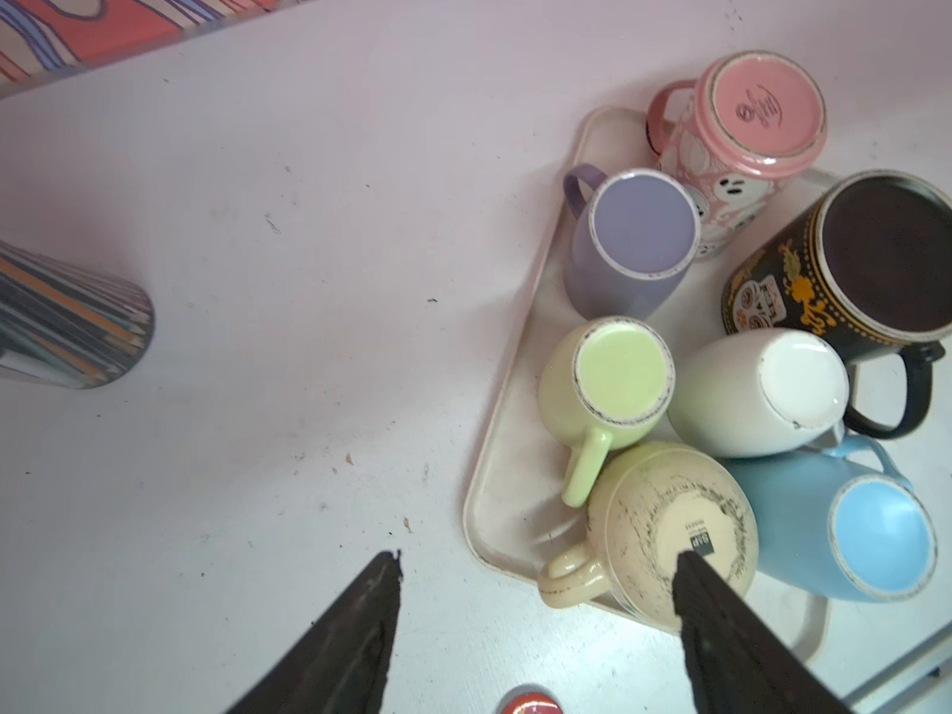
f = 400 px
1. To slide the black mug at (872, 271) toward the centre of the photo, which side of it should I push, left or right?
right
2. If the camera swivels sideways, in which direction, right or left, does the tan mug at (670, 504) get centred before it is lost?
right
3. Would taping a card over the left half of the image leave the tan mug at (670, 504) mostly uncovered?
yes
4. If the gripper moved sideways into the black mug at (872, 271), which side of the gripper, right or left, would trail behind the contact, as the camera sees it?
left
